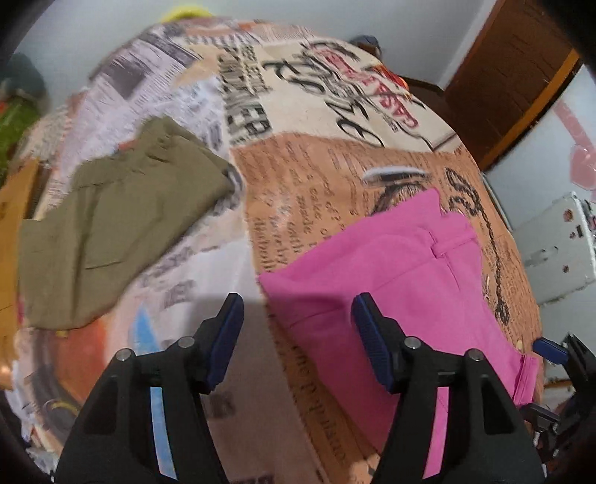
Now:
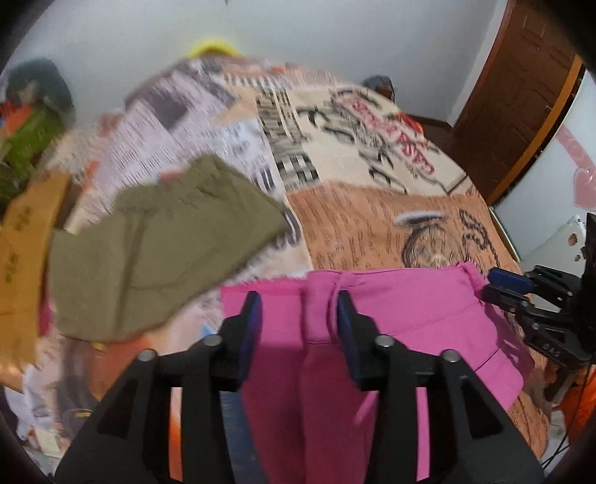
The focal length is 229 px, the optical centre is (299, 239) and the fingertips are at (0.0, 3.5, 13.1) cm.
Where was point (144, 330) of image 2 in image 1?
[98, 312]
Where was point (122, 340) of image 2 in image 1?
[80, 325]
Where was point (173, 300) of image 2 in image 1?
[120, 278]
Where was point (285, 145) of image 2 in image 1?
[241, 99]
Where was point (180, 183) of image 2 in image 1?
[133, 152]
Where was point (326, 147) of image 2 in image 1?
[289, 98]
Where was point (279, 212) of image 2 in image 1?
[221, 171]
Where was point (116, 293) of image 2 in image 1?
[71, 277]
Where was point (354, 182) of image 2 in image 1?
[315, 133]
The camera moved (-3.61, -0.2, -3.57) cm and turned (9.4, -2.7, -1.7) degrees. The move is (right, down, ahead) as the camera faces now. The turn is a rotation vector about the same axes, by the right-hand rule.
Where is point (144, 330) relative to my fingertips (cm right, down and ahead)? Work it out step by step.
In image 1: (98, 312)
Lens distortion: too large to triangulate
Estimated depth ≈ 18.8 cm
Right of the camera ≈ -16.4 cm
Down from the camera ≈ 9.6 cm
From the fingertips = (right, down, depth) - fingertips = (-16.4, 9.6, 18.8) - (0.0, 3.5, 13.1) = (-16.4, 6.1, 5.7) cm
Would closing now pinch that exact spot? no
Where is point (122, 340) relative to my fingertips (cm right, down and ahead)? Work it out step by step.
In image 1: (80, 325)
Lens distortion: too large to triangulate
Estimated depth ≈ 17.2 cm
Right of the camera ≈ -18.9 cm
Down from the camera ≈ 10.8 cm
From the fingertips = (right, down, depth) - fingertips = (-18.9, 10.8, 17.2) - (0.0, 3.5, 13.1) = (-18.9, 7.3, 4.1) cm
Would closing now pinch that exact spot? no
